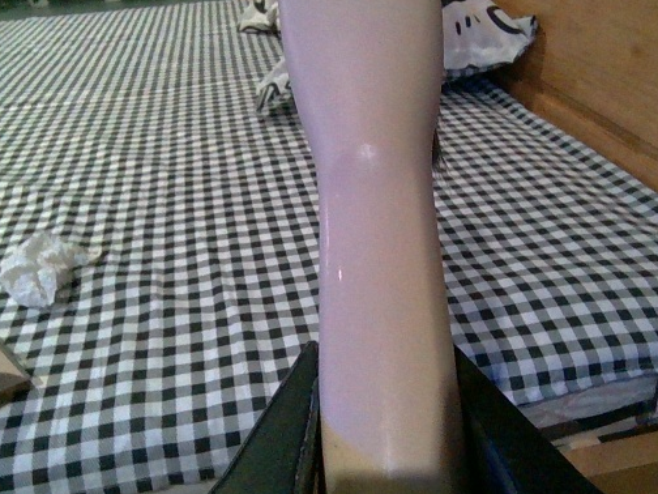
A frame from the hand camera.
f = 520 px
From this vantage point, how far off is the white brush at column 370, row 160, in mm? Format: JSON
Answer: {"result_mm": 96}
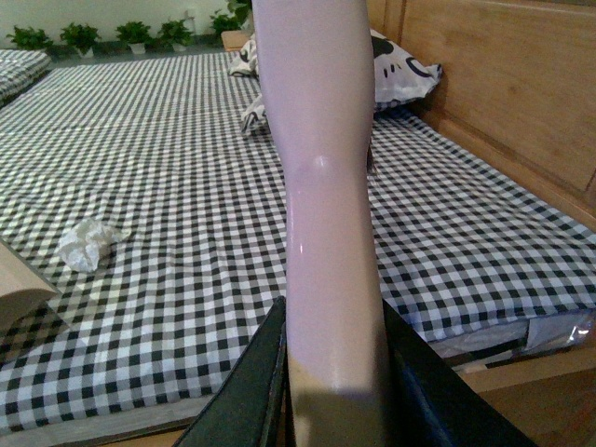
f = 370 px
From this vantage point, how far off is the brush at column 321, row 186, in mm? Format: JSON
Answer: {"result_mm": 94}
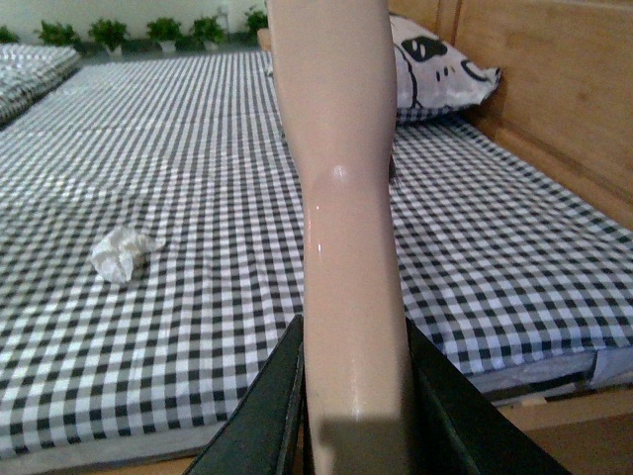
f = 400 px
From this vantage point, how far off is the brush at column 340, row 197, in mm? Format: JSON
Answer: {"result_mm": 95}
